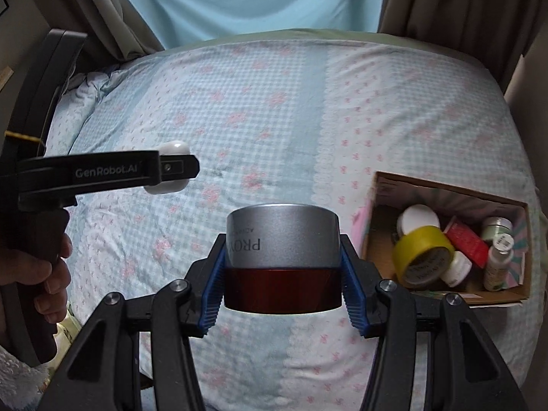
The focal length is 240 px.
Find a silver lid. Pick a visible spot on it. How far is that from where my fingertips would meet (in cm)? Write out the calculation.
Where the fingertips would meet: pixel (282, 243), depth ≈ 12.9 cm
Silver lid: pixel (265, 236), depth ≈ 9.2 cm
Ahead = object depth − fingertip depth = 9.2 − 12.9 = -3.7 cm
Right of the fingertips ≈ -0.7 cm
Down from the fingertips ≈ -1.3 cm
Distance = √(ahead² + right² + down²) = √((-3.7)² + (-0.7)² + (-1.3)²) = 4.0 cm
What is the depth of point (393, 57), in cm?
53.4
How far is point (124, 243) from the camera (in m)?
0.435
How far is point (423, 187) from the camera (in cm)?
29.4
